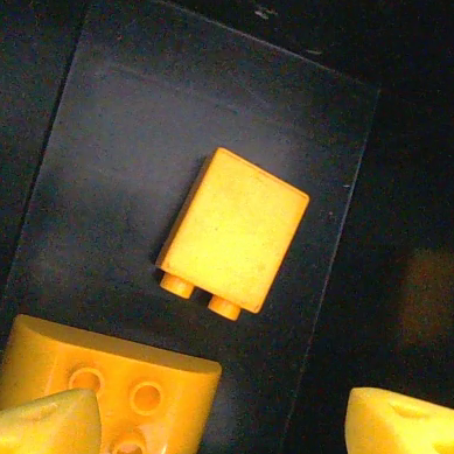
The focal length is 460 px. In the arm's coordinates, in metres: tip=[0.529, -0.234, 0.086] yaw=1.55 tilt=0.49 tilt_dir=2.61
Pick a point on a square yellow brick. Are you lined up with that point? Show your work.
Square yellow brick: at (231, 232)
Going straight down, the gripper lands at: (188, 358)
Error right in the image ≈ 0.012 m
Error up in the image ≈ 0.036 m
Image right, in the arm's axes = (cos(yaw), sin(yaw)) = (cos(1.55), sin(1.55)) = (0.021, 1.000)
Image up, in the arm's axes = (-sin(yaw), cos(yaw)) = (-1.000, 0.021)
Move = error right × image right + error up × image up = 0.012 × (0.021, 1.000) + 0.036 × (-1.000, 0.021) = (-0.036, 0.013) m
Goal = tip + move = (0.529, -0.234) + (-0.036, 0.013) = (0.493, -0.221) m
Distance to move = √((-0.036)² + 0.013²) = 0.038 m
Lined up (within 0.02 m)? 0.038 ≥ 0.02, so no
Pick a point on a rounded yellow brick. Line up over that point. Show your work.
Rounded yellow brick: at (128, 407)
Going straight down, the gripper lands at: (188, 358)
Error right in the image ≈ -0.018 m
Error up in the image ≈ -0.009 m
Image right, in the arm's axes = (cos(yaw), sin(yaw)) = (cos(1.55), sin(1.55)) = (0.021, 1.000)
Image up, in the arm's axes = (-sin(yaw), cos(yaw)) = (-1.000, 0.021)
Move = error right × image right + error up × image up = -0.018 × (0.021, 1.000) + (-0.009) × (-1.000, 0.021) = (0.009, -0.018) m
Goal = tip + move = (0.529, -0.234) + (0.009, -0.018) = (0.538, -0.252) m
Distance to move = √(0.009² + (-0.018)²) = 0.02012 m
Lined up before the move (within 0.02 m)? 0.02012 ≥ 0.02, so no
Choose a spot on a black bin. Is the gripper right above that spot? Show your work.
Black bin: at (203, 76)
Going straight down, the gripper lands at: (188, 358)
Error right in the image ≈ 0.007 m
Error up in the image ≈ 0.083 m
Image right, in the arm's axes = (cos(yaw), sin(yaw)) = (cos(1.55), sin(1.55)) = (0.021, 1.000)
Image up, in the arm's axes = (-sin(yaw), cos(yaw)) = (-1.000, 0.021)
Move = error right × image right + error up × image up = 0.007 × (0.021, 1.000) + 0.083 × (-1.000, 0.021) = (-0.083, 0.009) m
Goal = tip + move = (0.529, -0.234) + (-0.083, 0.009) = (0.446, -0.225) m
Distance to move = √((-0.083)² + 0.009²) = 0.083 m
Lined up (within 0.02 m)? 0.083 ≥ 0.02, so no
